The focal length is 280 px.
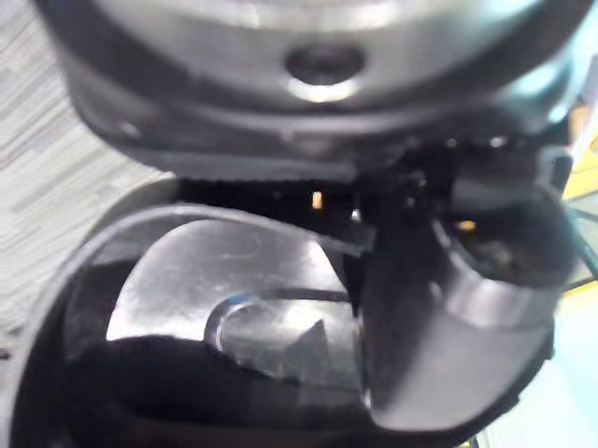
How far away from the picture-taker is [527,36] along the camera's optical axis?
123mm

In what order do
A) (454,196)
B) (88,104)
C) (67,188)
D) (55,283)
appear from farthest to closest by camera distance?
1. (67,188)
2. (88,104)
3. (55,283)
4. (454,196)

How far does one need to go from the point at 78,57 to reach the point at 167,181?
0.06 meters

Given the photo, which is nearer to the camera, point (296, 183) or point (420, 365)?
point (420, 365)

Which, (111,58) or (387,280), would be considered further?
(111,58)

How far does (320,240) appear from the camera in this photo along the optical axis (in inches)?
3.02

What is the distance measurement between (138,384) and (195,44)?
0.466 ft

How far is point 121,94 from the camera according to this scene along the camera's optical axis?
9.7cm

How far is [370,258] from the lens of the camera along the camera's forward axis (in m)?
0.06

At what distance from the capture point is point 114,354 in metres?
0.12

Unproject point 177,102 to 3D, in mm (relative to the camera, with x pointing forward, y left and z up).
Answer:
(101, 49, 50)

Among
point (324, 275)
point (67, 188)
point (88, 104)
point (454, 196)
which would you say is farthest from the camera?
point (67, 188)

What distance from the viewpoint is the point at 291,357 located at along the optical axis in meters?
0.15

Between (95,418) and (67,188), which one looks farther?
(67,188)

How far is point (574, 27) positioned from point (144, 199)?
0.623ft

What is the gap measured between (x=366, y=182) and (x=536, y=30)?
0.12 meters

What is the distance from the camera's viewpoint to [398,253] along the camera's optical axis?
5.0cm

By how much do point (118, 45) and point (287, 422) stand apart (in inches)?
6.81

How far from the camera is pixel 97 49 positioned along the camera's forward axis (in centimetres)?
9.6

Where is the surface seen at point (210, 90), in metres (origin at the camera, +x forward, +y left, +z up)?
(0.106, 0.038, 0.057)

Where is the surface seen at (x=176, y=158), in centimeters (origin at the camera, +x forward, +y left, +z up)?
(9.8, 4.7, 2.9)

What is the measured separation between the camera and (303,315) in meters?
0.15

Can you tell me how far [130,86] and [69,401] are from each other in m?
0.11
